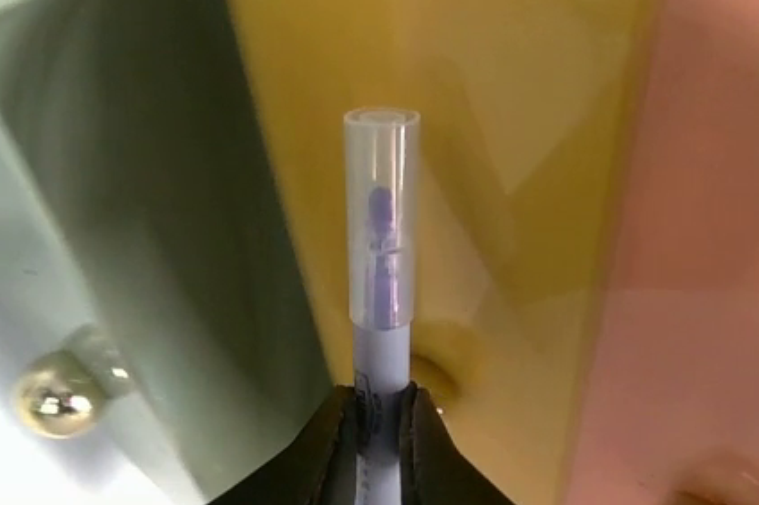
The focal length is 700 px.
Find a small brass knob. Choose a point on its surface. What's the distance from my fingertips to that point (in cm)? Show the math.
Where the fingertips would meet: at (380, 400), depth ≈ 14.9 cm
Small brass knob: at (61, 402), depth ≈ 17.9 cm
Forward = object depth - fingertip depth = 17.9 - 14.9 = 3.0 cm
Right of the fingertips ≈ -8.3 cm
Down from the fingertips ≈ 0.4 cm
Straight-line distance = √(forward² + right² + down²) = √(3.0² + (-8.3)² + 0.4²) = 8.8 cm
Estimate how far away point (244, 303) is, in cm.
17.1
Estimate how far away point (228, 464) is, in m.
0.187
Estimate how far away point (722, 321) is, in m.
0.107
